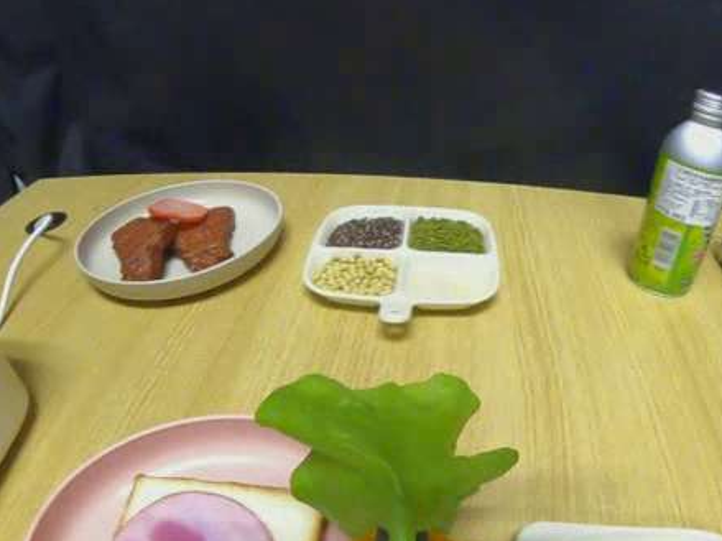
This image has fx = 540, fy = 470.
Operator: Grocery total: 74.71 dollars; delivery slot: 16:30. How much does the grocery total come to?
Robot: The grocery total comes to 74.71 dollars.
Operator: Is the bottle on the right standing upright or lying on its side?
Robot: Standing upright
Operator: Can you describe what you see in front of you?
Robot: A wooden table holds a pink plate with bread and a round pink slice, a leafy green piece close to the camera, a bowl of brown meat-like pieces, a divided white tray of beans and grains, and a green and white bottle.
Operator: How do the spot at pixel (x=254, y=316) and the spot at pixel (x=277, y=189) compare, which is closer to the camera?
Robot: spot at pixel (x=254, y=316)
